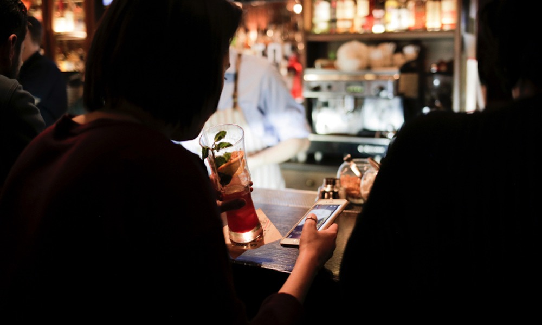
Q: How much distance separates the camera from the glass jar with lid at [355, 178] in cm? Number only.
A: 129.1
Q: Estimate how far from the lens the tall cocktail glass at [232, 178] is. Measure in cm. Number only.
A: 104.8
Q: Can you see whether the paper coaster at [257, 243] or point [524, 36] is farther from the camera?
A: paper coaster at [257, 243]
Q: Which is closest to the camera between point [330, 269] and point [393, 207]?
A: point [393, 207]
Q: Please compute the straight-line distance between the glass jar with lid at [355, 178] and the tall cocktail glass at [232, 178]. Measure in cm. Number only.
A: 31.7
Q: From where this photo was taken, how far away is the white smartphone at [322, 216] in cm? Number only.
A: 107.5
